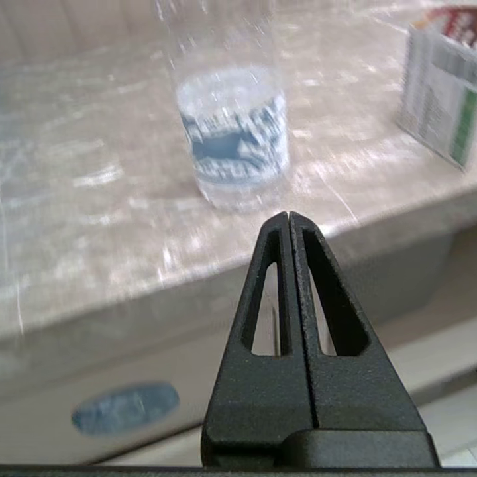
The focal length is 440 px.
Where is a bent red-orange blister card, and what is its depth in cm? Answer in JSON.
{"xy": [447, 99], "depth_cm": 30.3}
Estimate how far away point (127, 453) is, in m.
0.49
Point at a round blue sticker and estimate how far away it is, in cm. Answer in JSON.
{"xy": [124, 408], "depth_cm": 41.2}
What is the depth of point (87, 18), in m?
0.59
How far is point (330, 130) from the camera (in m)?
0.38
